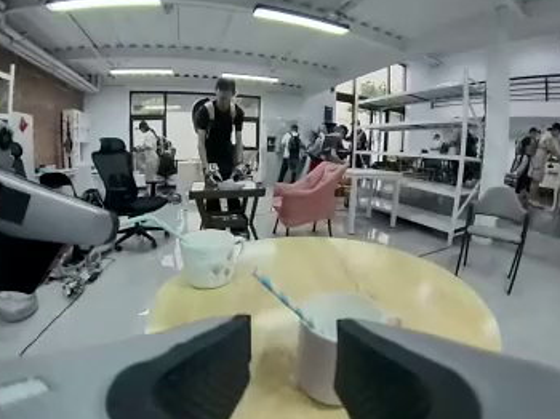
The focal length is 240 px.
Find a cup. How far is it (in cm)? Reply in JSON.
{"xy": [210, 253], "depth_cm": 39.7}
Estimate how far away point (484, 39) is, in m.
2.180
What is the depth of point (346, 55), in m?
4.157
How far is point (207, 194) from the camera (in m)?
1.915
